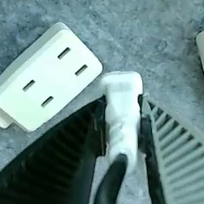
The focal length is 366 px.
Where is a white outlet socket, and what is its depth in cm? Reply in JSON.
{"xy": [45, 76], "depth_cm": 17.9}
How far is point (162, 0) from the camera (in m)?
0.208
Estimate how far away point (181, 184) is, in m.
0.089
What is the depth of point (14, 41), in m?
0.180
